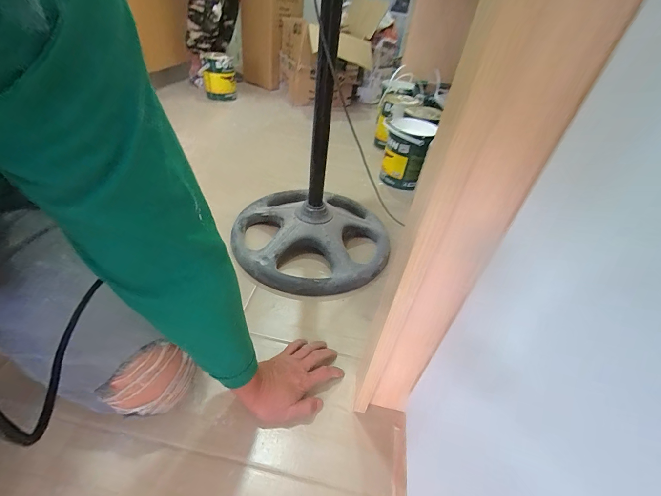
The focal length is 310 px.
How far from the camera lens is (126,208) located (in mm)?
221

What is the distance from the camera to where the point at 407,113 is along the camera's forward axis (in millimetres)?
1243

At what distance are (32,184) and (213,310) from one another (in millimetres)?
189

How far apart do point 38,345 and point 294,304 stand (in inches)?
15.67

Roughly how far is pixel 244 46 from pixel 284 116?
0.768 meters

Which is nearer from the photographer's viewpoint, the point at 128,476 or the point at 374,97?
the point at 128,476

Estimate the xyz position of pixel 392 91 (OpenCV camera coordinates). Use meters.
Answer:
(0.320, -0.813, 1.584)

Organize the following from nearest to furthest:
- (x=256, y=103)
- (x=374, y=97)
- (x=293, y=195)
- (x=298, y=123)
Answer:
(x=293, y=195) → (x=298, y=123) → (x=256, y=103) → (x=374, y=97)

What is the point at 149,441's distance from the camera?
0.446 meters

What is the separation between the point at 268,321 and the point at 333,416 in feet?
0.717

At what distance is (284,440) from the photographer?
461mm

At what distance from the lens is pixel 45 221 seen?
36.7 centimetres

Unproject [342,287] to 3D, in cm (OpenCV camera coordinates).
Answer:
(2.7, 9.1, 69.6)

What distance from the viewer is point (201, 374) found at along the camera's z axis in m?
0.520

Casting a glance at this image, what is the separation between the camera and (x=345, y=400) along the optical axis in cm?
52.1

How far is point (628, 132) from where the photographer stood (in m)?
0.251

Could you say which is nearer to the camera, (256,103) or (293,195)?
(293,195)

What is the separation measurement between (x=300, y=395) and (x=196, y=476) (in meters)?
0.172

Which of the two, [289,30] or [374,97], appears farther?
[374,97]

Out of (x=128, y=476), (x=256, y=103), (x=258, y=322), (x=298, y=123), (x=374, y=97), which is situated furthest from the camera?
(x=374, y=97)

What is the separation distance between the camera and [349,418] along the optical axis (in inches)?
19.63

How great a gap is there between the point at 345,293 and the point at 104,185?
54.8 cm

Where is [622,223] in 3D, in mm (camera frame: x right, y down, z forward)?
(309, -26, 324)
